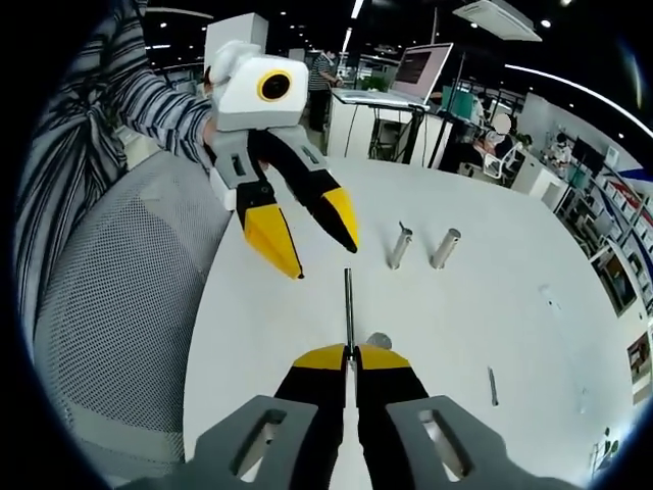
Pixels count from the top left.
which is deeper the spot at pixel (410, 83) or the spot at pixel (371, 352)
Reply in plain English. The spot at pixel (410, 83) is further away.
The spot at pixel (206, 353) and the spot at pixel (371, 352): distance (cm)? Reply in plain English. Around 18.2 cm.
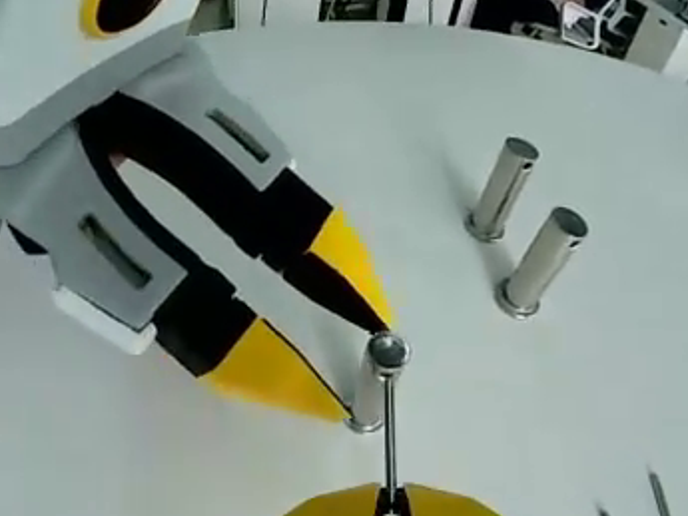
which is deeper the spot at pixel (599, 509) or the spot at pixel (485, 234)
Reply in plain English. The spot at pixel (485, 234) is further away.
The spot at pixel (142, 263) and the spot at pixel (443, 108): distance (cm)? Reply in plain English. Around 30.7 cm.
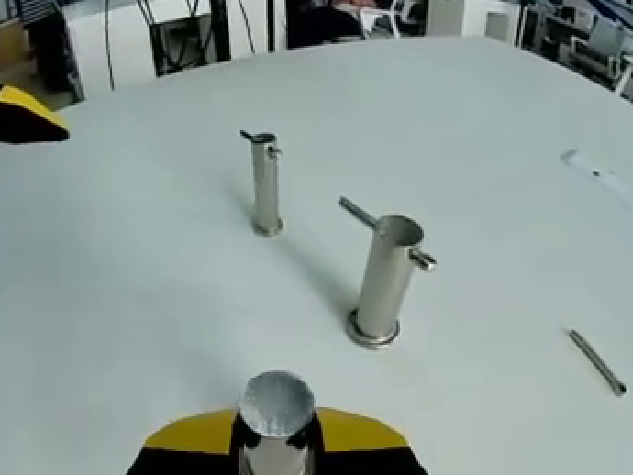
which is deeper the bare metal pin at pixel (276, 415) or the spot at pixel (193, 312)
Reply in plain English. The spot at pixel (193, 312) is further away.
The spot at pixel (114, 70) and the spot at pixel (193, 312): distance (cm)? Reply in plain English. Around 196.9 cm.
